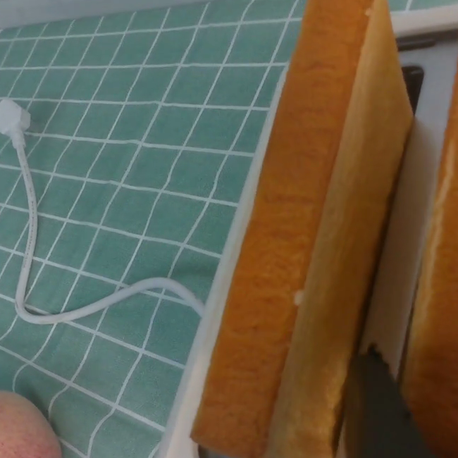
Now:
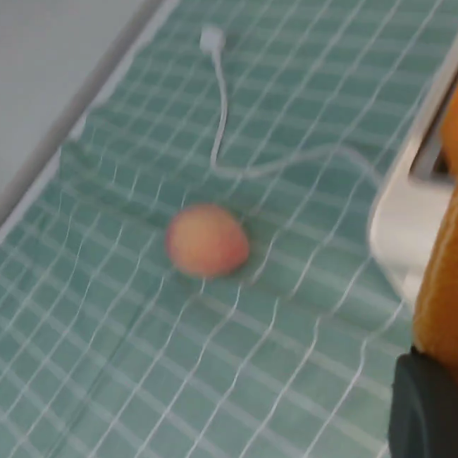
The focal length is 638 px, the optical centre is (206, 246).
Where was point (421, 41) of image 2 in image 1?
[266, 102]
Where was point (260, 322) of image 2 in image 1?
out of view
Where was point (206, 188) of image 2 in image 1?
[13, 342]
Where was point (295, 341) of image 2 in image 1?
out of view
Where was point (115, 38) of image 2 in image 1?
out of view
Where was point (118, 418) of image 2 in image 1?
out of view
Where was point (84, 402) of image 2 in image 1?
out of view
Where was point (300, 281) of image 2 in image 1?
out of view
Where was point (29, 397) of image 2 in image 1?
out of view
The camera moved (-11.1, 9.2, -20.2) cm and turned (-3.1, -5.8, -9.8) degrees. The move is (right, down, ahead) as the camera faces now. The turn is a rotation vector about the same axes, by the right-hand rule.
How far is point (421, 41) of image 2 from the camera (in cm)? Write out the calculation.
Same point in image 1: (266, 102)
Lens distortion: small
With the camera's turn undone = (266, 102) rotated by (3.1, 5.8, 9.8) degrees = (361, 81)
Parallax in x = 361 − 421 = -60 px
Pixels from centre = 361 − 206 = 155 px
Depth = (focal length × move right − pixels from centre × move ahead) ÷ parallax = (638 × (-11.1) − 155 × (-20.2)) ÷ (-60) = (-7081.8 − (-3131)) ÷ (-60) = -3950.8 ÷ (-60) = 65.8 cm
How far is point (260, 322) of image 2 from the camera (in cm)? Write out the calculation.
Same point in image 1: out of view, so can't triangulate
Depth by eye ≈ 59.0 cm
